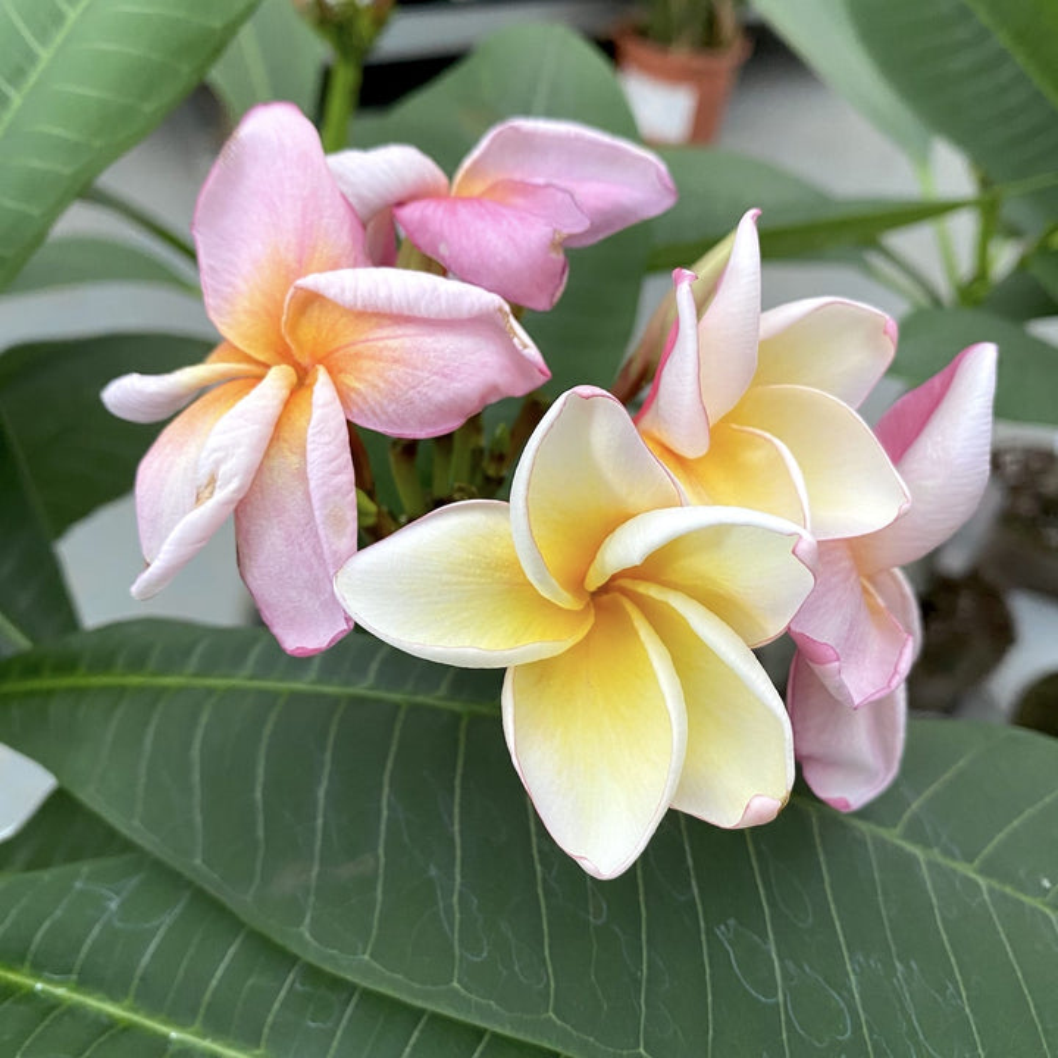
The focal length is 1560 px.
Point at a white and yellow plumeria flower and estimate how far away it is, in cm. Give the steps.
Position in the image: (604, 629)
Endpoints: (485, 501), (772, 814)
Apparent size = sqrt((772 - 485)^2 + (814 - 501)^2) = 425 px
True size: about 7.1 cm
Distance from the camera = focal length * true size / apparent size = 1560 * 7.1 / 425 = 26.1 cm
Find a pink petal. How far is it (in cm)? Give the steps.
Position in the image: (300, 522)
Endpoints: (291, 651), (321, 369)
Apparent size = sqrt((321 - 291)^2 + (651 - 369)^2) = 284 px
True size: about 4.9 cm
Distance from the camera = focal length * true size / apparent size = 1560 * 4.9 / 284 = 26.9 cm
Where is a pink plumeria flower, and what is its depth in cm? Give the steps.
Position in the image: (301, 376)
Endpoints: (266, 623), (310, 125)
Apparent size = sqrt((310 - 266)^2 + (623 - 125)^2) = 500 px
True size: about 8.9 cm
Distance from the camera = focal length * true size / apparent size = 1560 * 8.9 / 500 = 27.8 cm
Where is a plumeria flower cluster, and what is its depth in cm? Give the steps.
Position in the image: (589, 487)
Endpoints: (200, 259), (905, 678)
Apparent size = sqrt((905 - 200)^2 + (678 - 259)^2) = 820 px
True size: about 14.3 cm
Distance from the camera = focal length * true size / apparent size = 1560 * 14.3 / 820 = 27.2 cm
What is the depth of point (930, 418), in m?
0.287
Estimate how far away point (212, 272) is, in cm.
28.6
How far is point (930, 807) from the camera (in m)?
0.333
